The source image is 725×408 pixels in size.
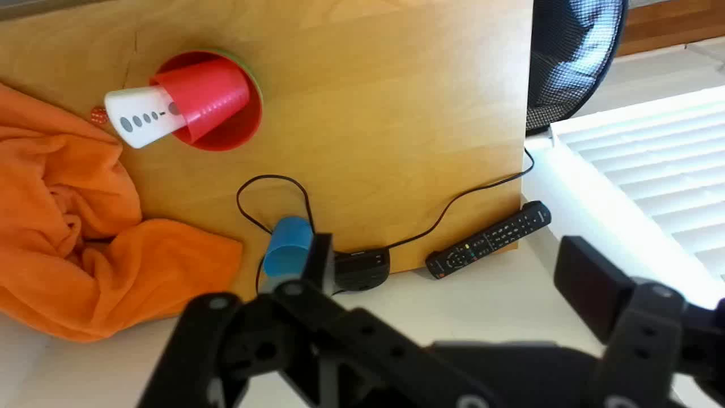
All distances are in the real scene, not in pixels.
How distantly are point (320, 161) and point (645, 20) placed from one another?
4.485ft

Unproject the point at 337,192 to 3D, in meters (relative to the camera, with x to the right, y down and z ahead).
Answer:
(-0.041, -0.019, 0.619)

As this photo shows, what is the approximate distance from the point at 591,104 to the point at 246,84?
95.1 centimetres

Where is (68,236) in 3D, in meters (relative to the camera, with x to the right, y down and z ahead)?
(-0.379, 0.039, 0.532)

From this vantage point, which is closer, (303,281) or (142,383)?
(303,281)

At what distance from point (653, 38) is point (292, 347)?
1653 millimetres

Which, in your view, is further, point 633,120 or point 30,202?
point 633,120

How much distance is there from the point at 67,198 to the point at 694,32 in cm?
172.9

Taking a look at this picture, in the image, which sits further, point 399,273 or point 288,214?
point 399,273

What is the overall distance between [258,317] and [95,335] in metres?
0.534

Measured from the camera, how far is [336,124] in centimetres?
55.7

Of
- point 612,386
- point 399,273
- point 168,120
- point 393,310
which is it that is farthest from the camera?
point 399,273

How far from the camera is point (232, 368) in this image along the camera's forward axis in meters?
0.108

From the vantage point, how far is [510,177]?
24.80 inches

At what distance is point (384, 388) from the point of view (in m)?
0.078

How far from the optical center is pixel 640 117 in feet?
3.013

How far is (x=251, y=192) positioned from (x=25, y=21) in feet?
1.024

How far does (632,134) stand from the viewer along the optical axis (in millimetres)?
869

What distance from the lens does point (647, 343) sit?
87 mm

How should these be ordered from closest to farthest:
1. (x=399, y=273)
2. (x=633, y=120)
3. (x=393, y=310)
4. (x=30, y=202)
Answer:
(x=30, y=202)
(x=393, y=310)
(x=399, y=273)
(x=633, y=120)

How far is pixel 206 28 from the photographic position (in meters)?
0.474

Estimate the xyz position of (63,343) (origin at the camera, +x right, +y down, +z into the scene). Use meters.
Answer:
(-0.521, 0.237, 0.718)

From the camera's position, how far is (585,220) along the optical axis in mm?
673
